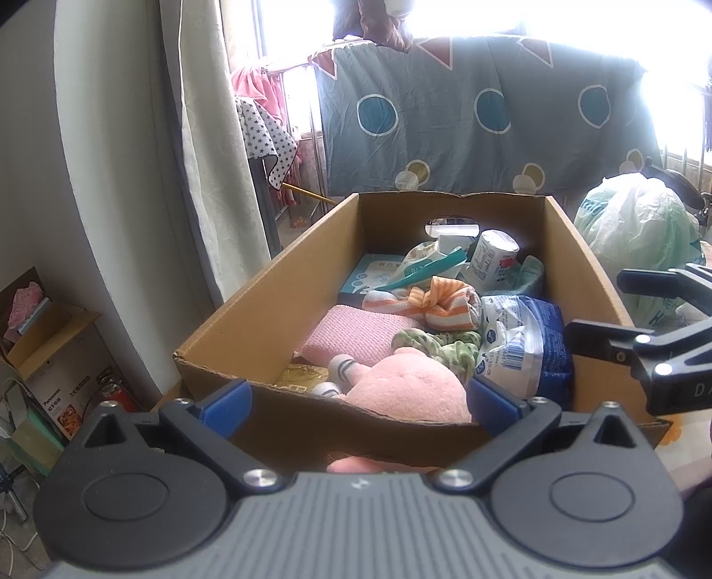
Compare the depth of the bulging plastic bag at 636,231 and the pink plush toy at 410,387. Which is farther? Tell me briefly.
Answer: Probably the bulging plastic bag.
i need the depth for the tissue pack at 369,276
In centimetres, please. Answer in a sentence.
Answer: It's 43.8 centimeters away.
Depth to the patterned sheet at 467,111, please. In centimetres, please. Tell me briefly.
Answer: About 131.6 centimeters from the camera.
What depth would a depth sensor at the camera report for the orange-striped cloth at 445,307 (centimetres)? Answer in a sentence.
Answer: The orange-striped cloth at 445,307 sits about 32.4 centimeters away.
